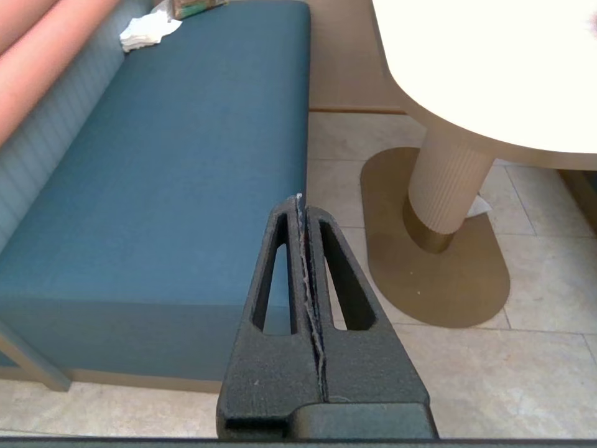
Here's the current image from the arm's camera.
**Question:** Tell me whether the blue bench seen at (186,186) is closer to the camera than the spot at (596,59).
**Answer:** no

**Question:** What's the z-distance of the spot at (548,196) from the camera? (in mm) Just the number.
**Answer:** 1454

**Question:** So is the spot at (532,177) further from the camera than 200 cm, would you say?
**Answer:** no

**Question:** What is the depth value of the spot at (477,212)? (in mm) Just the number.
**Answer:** 1341

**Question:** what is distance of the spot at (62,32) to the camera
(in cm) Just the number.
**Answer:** 69.1

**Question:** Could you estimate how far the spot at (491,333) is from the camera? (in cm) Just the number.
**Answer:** 110.4

